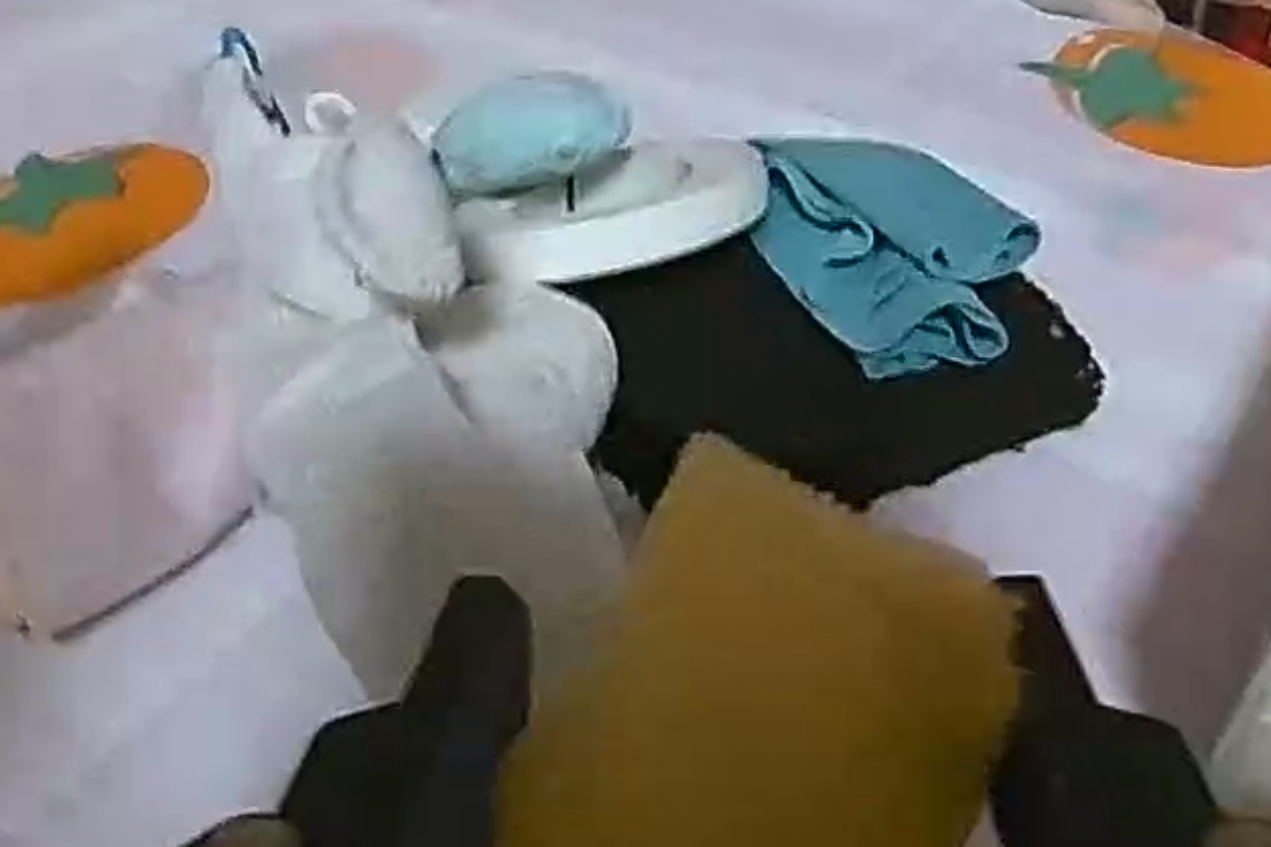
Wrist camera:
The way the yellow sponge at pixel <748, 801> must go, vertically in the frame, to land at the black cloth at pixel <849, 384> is up.
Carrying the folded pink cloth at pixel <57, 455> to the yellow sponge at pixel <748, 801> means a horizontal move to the right in the frame.
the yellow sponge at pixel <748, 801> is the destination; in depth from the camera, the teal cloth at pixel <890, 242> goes closer
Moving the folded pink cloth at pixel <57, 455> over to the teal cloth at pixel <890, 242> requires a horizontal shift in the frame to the right.
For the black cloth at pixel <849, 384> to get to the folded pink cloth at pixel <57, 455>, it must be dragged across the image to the left.
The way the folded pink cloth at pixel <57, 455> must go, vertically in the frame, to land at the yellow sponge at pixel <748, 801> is down.
